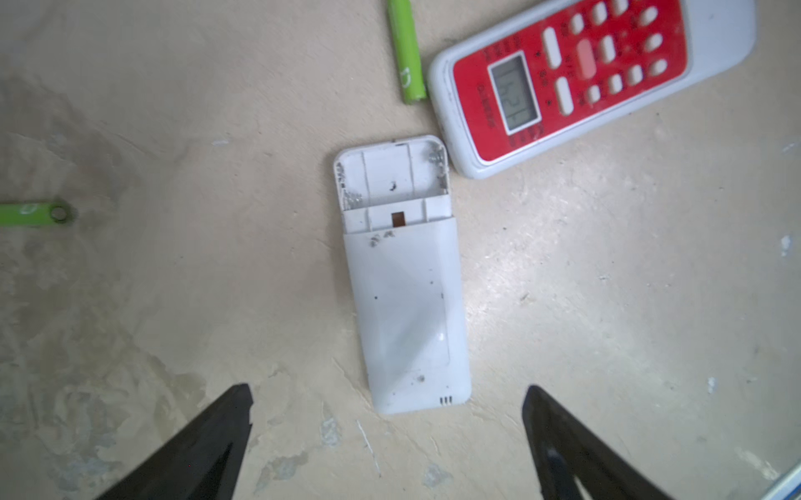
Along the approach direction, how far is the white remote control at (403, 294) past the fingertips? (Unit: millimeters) Roughly 49 millimeters ahead of the tips.
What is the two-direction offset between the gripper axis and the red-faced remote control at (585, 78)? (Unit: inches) It's 3.4 inches to the right and 3.6 inches up.
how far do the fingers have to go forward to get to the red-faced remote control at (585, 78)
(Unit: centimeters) Close to 7.3 centimeters.
